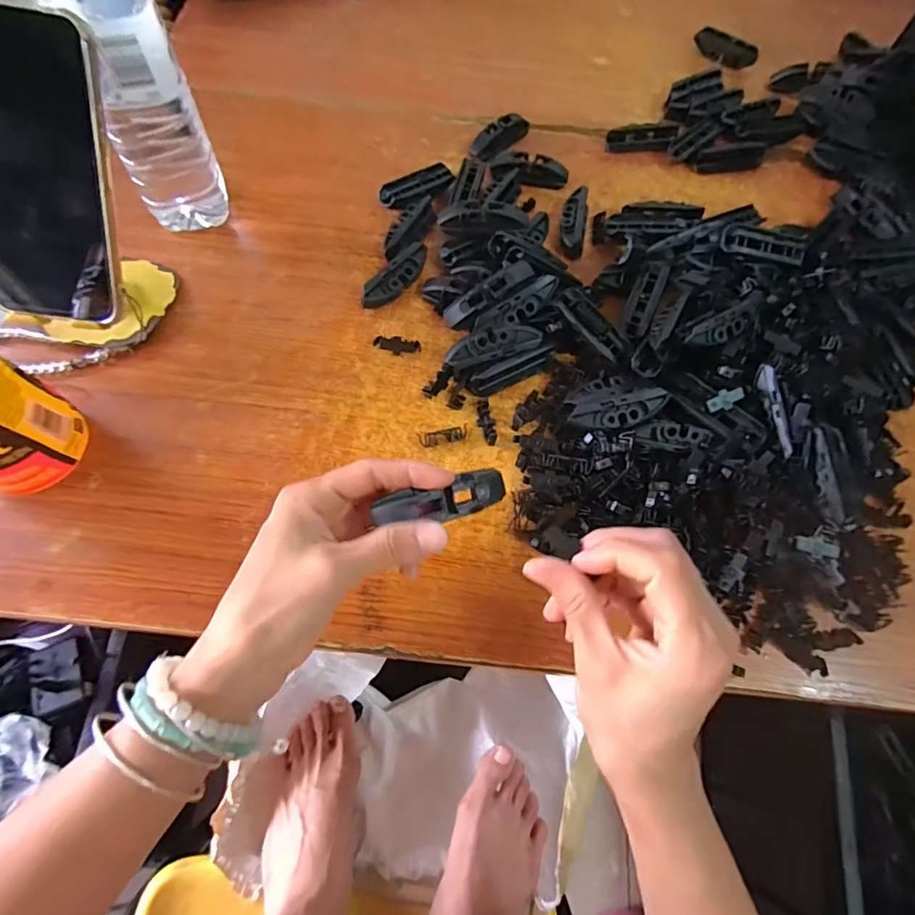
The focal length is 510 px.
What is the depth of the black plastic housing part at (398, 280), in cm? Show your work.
Edge pixels: (363, 307), (427, 248)
Physical size ≈ 7.0 cm
Size in the image = √((427 - 363)² + (307 - 248)²) = 87 px
Depth = focal length × physical size / size in the image = 510 × 7.0 / 87 = 41.0 cm
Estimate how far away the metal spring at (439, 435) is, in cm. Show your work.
Edge pixels: (419, 442), (467, 431)
Physical size ≈ 3.5 cm
Size in the image = √((467 - 419)² + (442 - 431)²) = 49 px
Depth = focal length × physical size / size in the image = 510 × 3.5 / 49 = 36.4 cm
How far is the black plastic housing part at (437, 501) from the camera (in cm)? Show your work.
Edge pixels: (370, 520), (504, 482)
Physical size ≈ 7.1 cm
Size in the image = √((504 - 370)² + (520 - 482)²) = 139 px
Depth = focal length × physical size / size in the image = 510 × 7.1 / 139 = 26.1 cm
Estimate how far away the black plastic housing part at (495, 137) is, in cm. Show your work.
Edge pixels: (469, 156), (524, 118)
Physical size ≈ 6.4 cm
Size in the image = √((524 - 469)² + (156 - 118)²) = 67 px
Depth = focal length × physical size / size in the image = 510 × 6.4 / 67 = 48.7 cm
